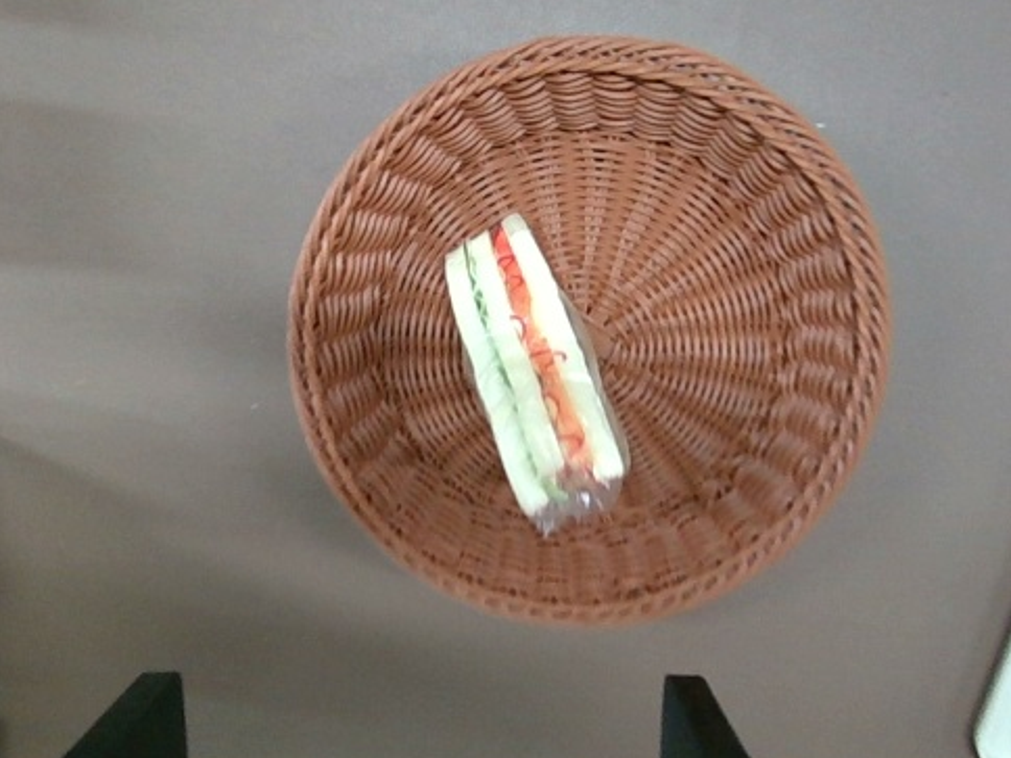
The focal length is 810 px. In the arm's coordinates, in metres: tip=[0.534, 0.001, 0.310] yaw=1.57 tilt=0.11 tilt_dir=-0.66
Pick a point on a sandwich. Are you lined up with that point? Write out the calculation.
Sandwich: at (531, 381)
Spot straight below the gripper: (490, 430)
Offset right in the image ≈ 0.018 m
Offset up in the image ≈ 0.020 m
Image right, in the arm's axes = (cos(yaw), sin(yaw)) = (cos(1.57), sin(1.57)) = (0.001, 1.000)
Image up, in the arm's axes = (-sin(yaw), cos(yaw)) = (-1.000, 0.001)
Move = offset right · image right + offset up · image up = 0.018 · (0.001, 1.000) + 0.020 · (-1.000, 0.001) = (-0.020, 0.018) m
New position = tip + move = (0.534, 0.001) + (-0.020, 0.018) = (0.514, 0.019) m
Length of the move = √((-0.020)² + 0.018²) = 0.027 m
Lined up (within 0.02 m)? 0.027 ≥ 0.02, so no
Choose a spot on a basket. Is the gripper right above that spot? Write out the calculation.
Basket: at (736, 188)
Spot straight below the gripper: (490, 430)
Offset right in the image ≈ 0.121 m
Offset up in the image ≈ 0.103 m
Image right, in the arm's axes = (cos(yaw), sin(yaw)) = (cos(1.57), sin(1.57)) = (0.001, 1.000)
Image up, in the arm's axes = (-sin(yaw), cos(yaw)) = (-1.000, 0.001)
Move = offset right · image right + offset up · image up = 0.121 · (0.001, 1.000) + 0.103 · (-1.000, 0.001) = (-0.103, 0.121) m
New position = tip + move = (0.534, 0.001) + (-0.103, 0.121) = (0.431, 0.122) m
Length of the move = √((-0.103)² + 0.121²) = 0.159 m
Lined up (within 0.02 m)? 0.159 ≥ 0.02, so no
